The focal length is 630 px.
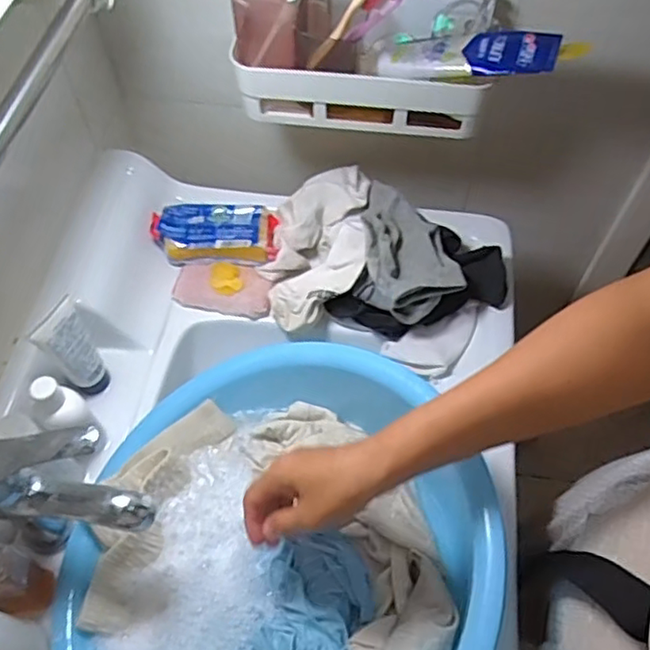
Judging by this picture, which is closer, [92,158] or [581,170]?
[92,158]

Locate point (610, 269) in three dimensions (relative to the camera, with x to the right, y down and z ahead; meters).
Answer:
(0.434, -0.084, 0.958)

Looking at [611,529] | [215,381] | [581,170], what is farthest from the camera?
[581,170]

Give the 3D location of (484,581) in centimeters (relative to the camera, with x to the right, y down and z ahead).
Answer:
(11.3, 18.2, 44.7)

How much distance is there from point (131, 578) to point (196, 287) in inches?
12.33

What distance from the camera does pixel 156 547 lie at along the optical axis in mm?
560

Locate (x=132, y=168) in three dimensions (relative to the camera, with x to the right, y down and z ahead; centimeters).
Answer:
(-22.3, -18.2, 73.4)

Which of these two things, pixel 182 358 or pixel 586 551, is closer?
pixel 586 551

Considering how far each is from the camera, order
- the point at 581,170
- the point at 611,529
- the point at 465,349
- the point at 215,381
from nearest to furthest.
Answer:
the point at 611,529
the point at 215,381
the point at 465,349
the point at 581,170

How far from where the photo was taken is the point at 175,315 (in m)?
0.720

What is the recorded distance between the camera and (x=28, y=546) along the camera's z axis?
22.11 inches

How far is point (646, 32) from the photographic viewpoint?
27.36 inches

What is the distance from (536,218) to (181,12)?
0.518m

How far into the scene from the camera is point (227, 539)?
22.29 inches

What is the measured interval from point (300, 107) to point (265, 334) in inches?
9.66

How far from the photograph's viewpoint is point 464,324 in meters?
0.685

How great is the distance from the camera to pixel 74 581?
0.549 m

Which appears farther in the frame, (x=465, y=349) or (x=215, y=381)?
(x=465, y=349)

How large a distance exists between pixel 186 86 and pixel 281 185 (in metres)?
0.188

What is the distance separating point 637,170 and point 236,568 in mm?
669

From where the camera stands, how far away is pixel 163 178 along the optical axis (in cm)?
75.4

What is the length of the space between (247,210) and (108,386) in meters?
0.250

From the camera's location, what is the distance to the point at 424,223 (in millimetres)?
712
